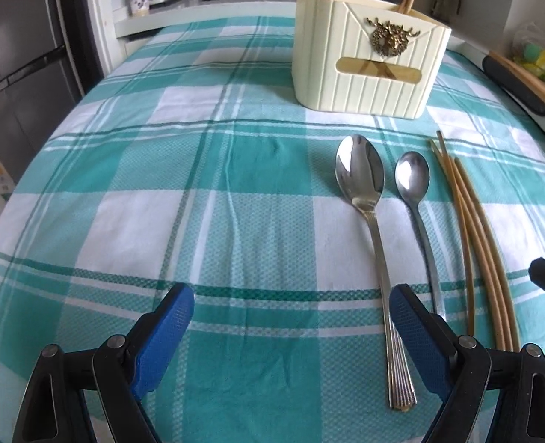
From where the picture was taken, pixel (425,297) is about 15 centimetres away.
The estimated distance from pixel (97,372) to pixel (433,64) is 34 centimetres.
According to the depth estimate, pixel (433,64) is 21 centimetres from the camera.
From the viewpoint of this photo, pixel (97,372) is 5 centimetres away.
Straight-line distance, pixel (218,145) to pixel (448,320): 23 centimetres.
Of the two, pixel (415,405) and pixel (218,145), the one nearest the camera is pixel (415,405).
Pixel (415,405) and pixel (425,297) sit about 7 centimetres from each other.
